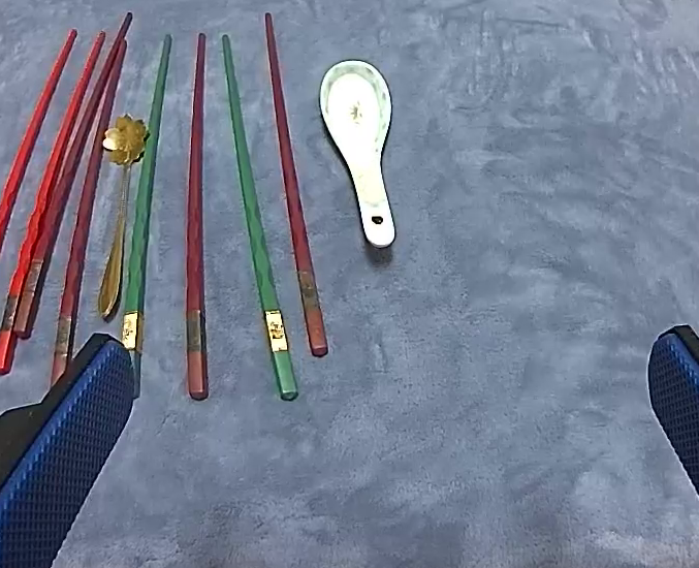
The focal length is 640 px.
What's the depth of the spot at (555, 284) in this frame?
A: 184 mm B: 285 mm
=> B
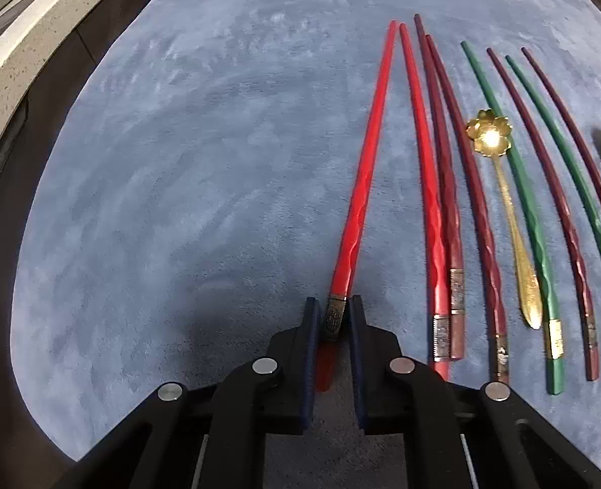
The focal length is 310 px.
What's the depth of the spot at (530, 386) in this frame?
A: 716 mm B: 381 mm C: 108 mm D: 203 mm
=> C
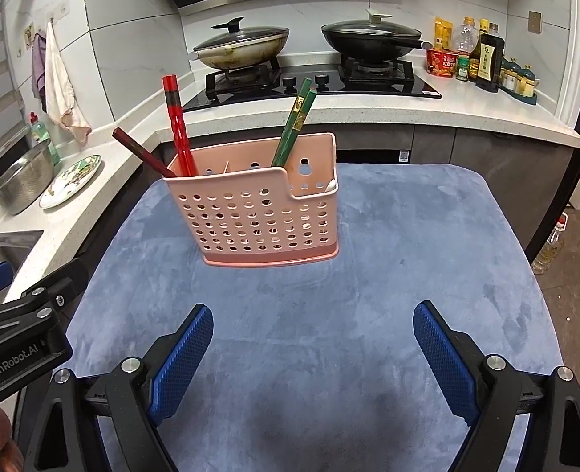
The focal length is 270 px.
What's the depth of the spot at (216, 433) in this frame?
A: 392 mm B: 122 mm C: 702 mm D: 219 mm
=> D
